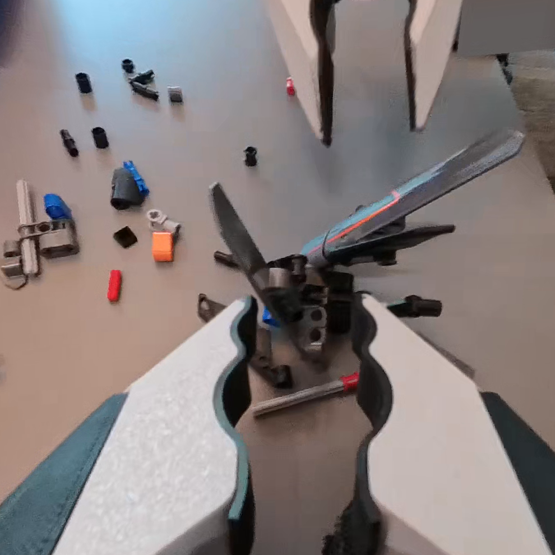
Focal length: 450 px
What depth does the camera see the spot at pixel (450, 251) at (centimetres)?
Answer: 24.3 centimetres
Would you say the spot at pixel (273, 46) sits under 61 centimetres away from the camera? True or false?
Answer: true
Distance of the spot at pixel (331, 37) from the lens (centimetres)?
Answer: 21.2 centimetres
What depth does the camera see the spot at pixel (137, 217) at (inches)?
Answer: 9.4 inches
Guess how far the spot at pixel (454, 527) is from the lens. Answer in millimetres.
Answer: 60 millimetres
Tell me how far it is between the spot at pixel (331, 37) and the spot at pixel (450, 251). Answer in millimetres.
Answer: 116 millimetres
